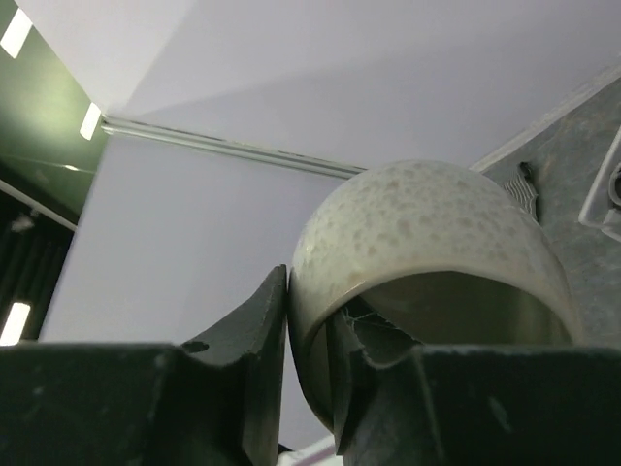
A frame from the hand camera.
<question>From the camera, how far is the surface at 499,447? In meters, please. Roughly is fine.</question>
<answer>0.03 m.</answer>
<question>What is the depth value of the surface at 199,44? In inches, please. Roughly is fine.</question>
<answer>26 in.</answer>
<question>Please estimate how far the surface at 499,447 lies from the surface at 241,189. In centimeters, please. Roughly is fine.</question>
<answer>99 cm.</answer>
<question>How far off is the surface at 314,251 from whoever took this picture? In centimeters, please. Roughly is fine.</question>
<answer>12 cm.</answer>
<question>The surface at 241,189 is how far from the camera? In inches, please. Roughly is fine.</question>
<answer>39 in.</answer>
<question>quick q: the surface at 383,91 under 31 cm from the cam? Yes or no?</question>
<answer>No.</answer>
